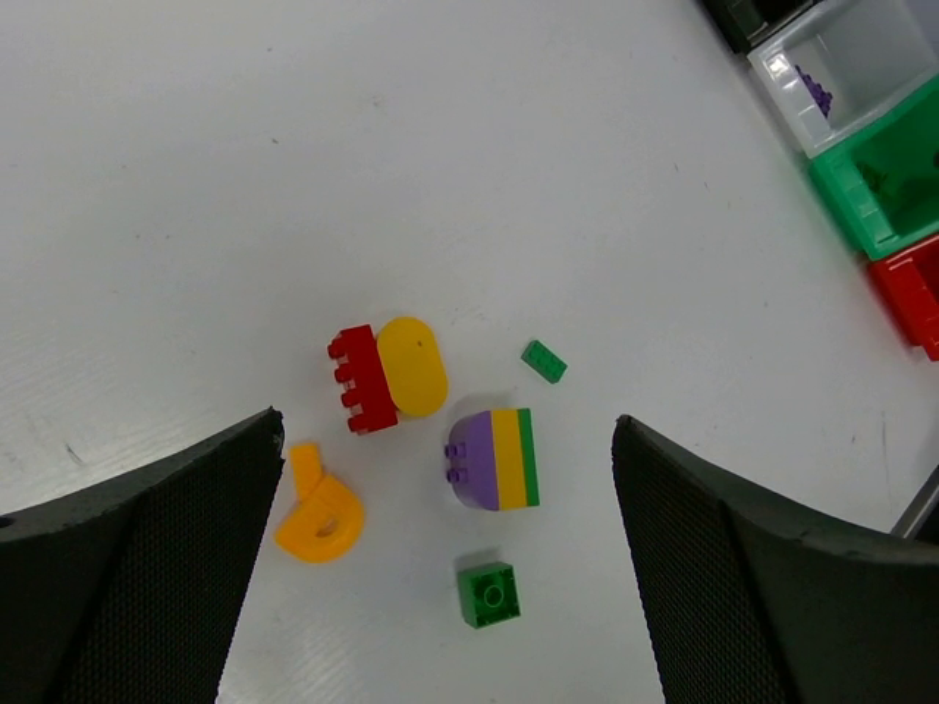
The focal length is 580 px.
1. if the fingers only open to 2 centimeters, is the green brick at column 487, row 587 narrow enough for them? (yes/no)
No.
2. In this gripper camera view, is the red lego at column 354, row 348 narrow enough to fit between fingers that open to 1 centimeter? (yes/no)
No.
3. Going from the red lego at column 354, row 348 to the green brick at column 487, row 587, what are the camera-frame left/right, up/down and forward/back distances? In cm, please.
8.1 centimeters right, 15.0 centimeters down, 1.3 centimeters forward.
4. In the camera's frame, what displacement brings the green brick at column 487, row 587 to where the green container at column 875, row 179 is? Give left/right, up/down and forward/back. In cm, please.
41.1 centimeters right, 32.8 centimeters up, 23.1 centimeters forward.
